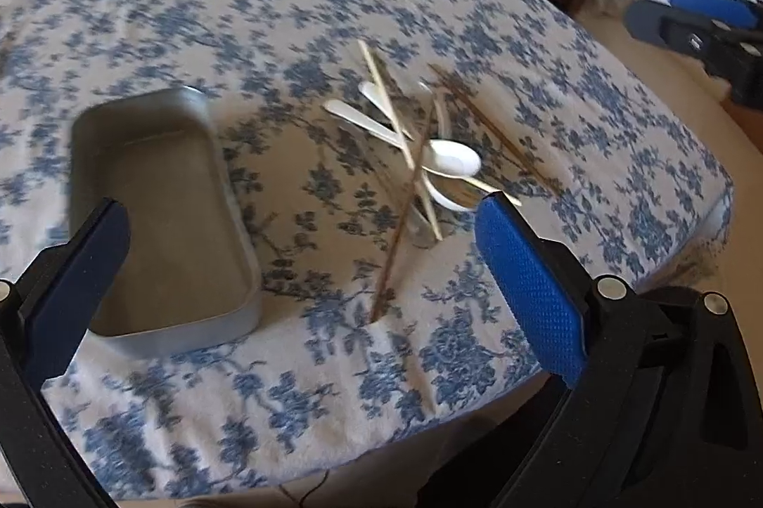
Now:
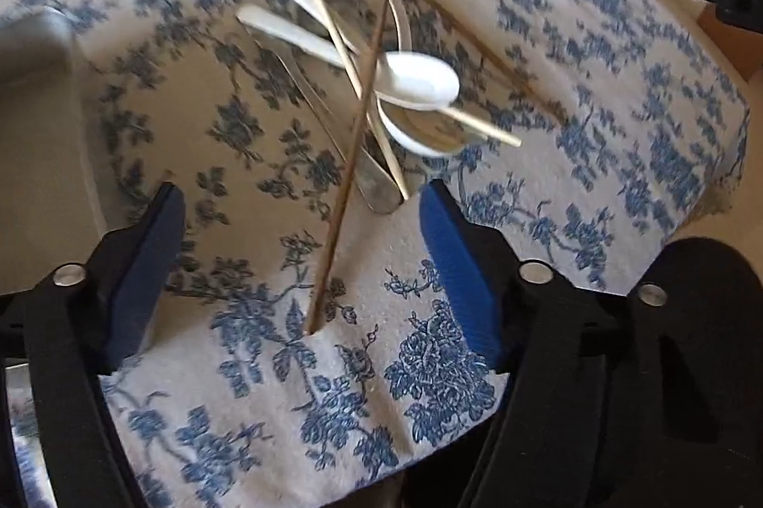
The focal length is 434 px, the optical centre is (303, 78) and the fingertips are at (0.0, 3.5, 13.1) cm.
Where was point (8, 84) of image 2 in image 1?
[143, 138]
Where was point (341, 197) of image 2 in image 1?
[395, 236]
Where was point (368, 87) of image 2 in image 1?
[418, 163]
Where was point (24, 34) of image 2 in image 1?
[165, 104]
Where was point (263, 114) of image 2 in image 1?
[342, 177]
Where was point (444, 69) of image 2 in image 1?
[472, 152]
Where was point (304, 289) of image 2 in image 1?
[367, 294]
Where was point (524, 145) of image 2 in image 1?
[526, 208]
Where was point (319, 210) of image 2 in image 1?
[380, 244]
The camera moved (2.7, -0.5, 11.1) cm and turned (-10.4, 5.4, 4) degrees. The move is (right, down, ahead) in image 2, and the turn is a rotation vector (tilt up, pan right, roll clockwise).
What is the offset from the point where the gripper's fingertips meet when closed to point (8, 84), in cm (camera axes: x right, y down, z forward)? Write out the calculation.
Same point in image 1: (143, 138)
Lens distortion: too large to triangulate
Estimated depth ≈ 26.1 cm
Right of the camera ≈ -21.4 cm
Down from the camera ≈ 0.4 cm
From the fingertips = (right, down, depth) - fingertips = (-21.4, 0.4, 26.1) - (0.0, 3.5, 13.1) = (-21.4, -3.1, 13.0) cm
Between the fingers? no
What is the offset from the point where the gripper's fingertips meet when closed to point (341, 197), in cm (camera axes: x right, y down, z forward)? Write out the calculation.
Same point in image 1: (395, 236)
Lens distortion: too large to triangulate
Estimated depth ≈ 22.2 cm
Right of the camera ≈ 2.0 cm
Down from the camera ≈ 6.3 cm
From the fingertips = (right, down, depth) - fingertips = (2.0, 6.3, 22.2) - (0.0, 3.5, 13.1) = (2.0, 2.8, 9.1) cm
Between the fingers? no
